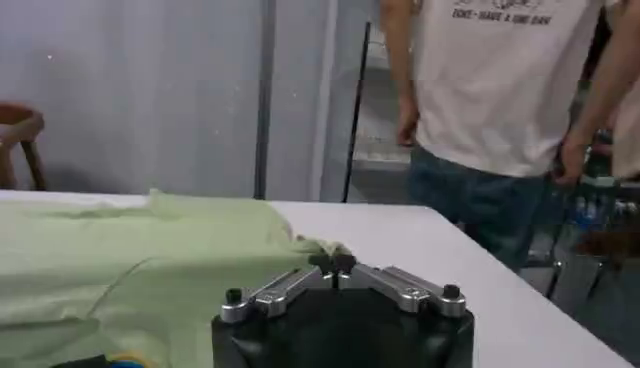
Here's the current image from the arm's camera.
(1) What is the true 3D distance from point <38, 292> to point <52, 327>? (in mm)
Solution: 56 millimeters
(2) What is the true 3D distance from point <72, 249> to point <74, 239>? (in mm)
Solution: 27 millimeters
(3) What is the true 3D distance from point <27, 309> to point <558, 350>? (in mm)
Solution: 475 millimeters
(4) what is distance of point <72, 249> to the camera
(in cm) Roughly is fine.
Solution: 37 centimeters
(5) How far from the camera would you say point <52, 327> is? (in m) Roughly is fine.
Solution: 0.27 meters
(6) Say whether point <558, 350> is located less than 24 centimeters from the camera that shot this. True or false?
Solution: false
